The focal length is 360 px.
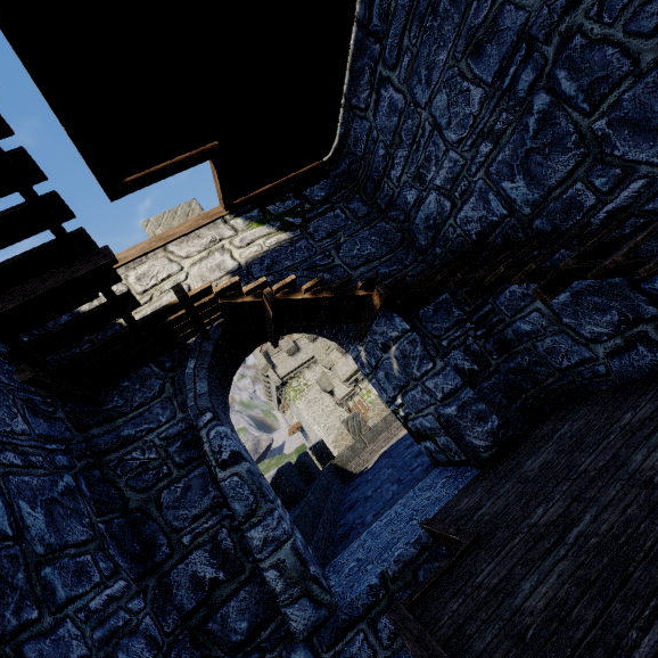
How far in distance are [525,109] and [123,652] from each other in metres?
6.50

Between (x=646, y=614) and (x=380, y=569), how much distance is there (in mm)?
3452

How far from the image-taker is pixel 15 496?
312 cm

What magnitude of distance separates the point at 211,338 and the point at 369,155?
410cm

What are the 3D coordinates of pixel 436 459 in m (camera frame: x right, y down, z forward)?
(2.06, 2.49, 6.93)

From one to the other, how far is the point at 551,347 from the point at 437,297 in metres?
1.87

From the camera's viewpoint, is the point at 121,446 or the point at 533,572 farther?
the point at 121,446

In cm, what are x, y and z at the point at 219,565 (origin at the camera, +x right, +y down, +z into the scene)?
(-137, 295, 452)

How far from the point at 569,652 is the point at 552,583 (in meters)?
0.56

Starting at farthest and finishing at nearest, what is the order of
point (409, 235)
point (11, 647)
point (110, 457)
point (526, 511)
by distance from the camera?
point (409, 235), point (110, 457), point (526, 511), point (11, 647)

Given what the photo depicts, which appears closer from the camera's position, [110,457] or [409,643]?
[409,643]

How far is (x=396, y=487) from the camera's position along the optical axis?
8.35 m

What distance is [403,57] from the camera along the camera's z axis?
15.6 ft

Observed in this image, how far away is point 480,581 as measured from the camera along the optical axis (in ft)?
10.1

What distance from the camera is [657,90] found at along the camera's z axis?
9.80 ft

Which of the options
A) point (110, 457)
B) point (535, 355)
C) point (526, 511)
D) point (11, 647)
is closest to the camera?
point (11, 647)

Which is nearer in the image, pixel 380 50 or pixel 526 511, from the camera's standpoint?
pixel 526 511

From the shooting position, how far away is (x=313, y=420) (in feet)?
131

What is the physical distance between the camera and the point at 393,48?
4.81m

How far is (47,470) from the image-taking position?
3770mm

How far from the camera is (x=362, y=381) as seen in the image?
25.1 m

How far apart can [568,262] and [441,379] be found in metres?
2.63

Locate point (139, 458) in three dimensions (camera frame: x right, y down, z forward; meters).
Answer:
(-2.54, 1.73, 4.87)
